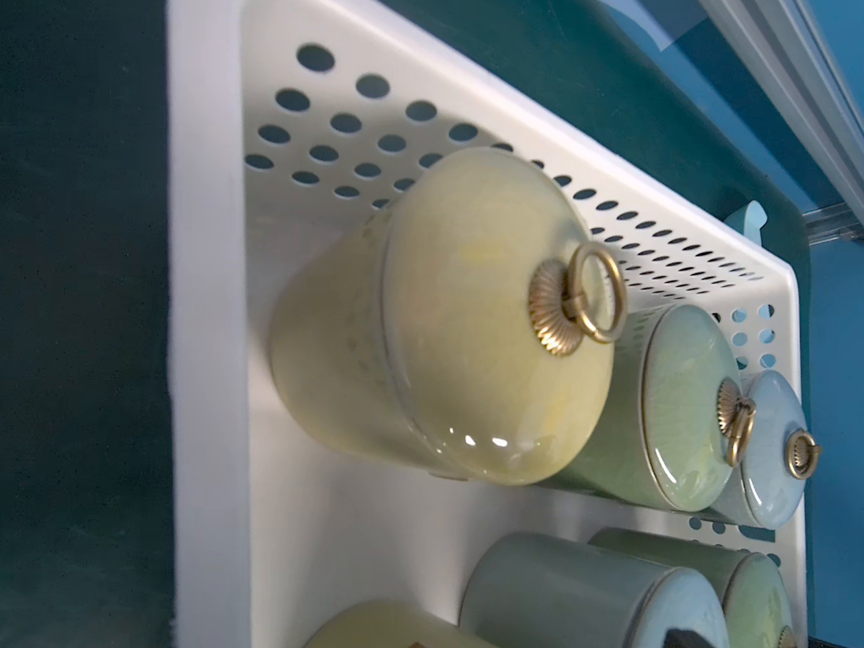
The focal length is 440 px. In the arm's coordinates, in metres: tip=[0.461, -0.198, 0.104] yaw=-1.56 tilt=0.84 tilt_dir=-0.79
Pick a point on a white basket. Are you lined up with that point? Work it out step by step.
White basket: pixel (310, 531)
Going straight down, the gripper lands at: (305, 554)
Gap right in the picture ~ 0.001 m
Gap up in the picture ~ 0.007 m
Picture right, in the arm's axes = (cos(yaw), sin(yaw)) = (cos(-1.56), sin(-1.56)) = (0.011, -1.000)
Picture up, in the arm's axes = (-sin(yaw), cos(yaw)) = (1.000, 0.011)
Move = gap right * picture right + gap up * picture up = 0.001 * (0.011, -1.000) + 0.007 * (1.000, 0.011) = (0.007, -0.001) m
Target = tip + move = (0.461, -0.198) + (0.007, -0.001) = (0.468, -0.199) m
Distance to move = sqrt(0.007**2 + (-0.001)**2) = 0.007 m
Lined up (within 0.02 m)? 0.007 < 0.02, so yes
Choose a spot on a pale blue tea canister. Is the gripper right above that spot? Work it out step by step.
Pale blue tea canister: pixel (578, 606)
Going straight down, the gripper lands at: (305, 554)
Gap right in the picture ~ 0.082 m
Gap up in the picture ~ -0.020 m
Picture right, in the arm's axes = (cos(yaw), sin(yaw)) = (cos(-1.56), sin(-1.56)) = (0.011, -1.000)
Picture up, in the arm's axes = (-sin(yaw), cos(yaw)) = (1.000, 0.011)
Move = gap right * picture right + gap up * picture up = 0.082 * (0.011, -1.000) + (-0.020) * (1.000, 0.011) = (-0.019, -0.082) m
Target = tip + move = (0.461, -0.198) + (-0.019, -0.082) = (0.442, -0.280) m
Distance to move = sqrt((-0.019)**2 + (-0.082)**2) = 0.084 m
Lined up (within 0.02 m)? 0.084 >= 0.02, so no
